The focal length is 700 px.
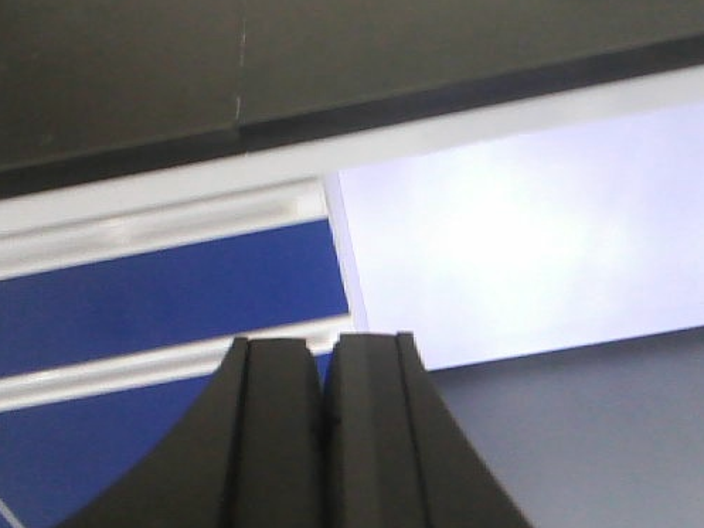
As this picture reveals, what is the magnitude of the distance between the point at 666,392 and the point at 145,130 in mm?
908

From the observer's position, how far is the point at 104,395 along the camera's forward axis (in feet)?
2.04

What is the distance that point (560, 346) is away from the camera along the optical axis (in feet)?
3.70

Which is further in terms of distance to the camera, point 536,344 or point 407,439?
point 536,344

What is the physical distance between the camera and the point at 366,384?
0.10 metres

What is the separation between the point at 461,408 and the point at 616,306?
11.05 inches

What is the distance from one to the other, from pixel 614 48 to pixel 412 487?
0.42m

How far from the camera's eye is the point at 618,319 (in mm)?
1099

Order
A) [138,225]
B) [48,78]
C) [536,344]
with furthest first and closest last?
[536,344] > [48,78] > [138,225]

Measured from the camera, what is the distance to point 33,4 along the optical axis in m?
0.68

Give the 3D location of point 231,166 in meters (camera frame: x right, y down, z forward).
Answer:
(-0.082, -0.066, 0.469)

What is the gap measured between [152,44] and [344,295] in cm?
26.1

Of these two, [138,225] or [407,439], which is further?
[138,225]

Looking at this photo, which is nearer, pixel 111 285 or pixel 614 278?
pixel 111 285

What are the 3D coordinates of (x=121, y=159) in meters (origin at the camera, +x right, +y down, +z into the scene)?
(-0.153, -0.069, 0.456)

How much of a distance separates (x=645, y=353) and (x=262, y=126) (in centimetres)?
88.9

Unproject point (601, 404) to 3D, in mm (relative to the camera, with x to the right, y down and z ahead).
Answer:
(369, 206, 1084)

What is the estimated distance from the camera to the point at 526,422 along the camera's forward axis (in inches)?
42.58

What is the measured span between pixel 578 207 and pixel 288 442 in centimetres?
91.3

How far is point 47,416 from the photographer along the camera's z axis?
2.086ft

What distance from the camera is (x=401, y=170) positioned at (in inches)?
35.44

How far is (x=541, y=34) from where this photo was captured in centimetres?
46.8

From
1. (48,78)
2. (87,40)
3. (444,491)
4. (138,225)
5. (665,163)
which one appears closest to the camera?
(444,491)
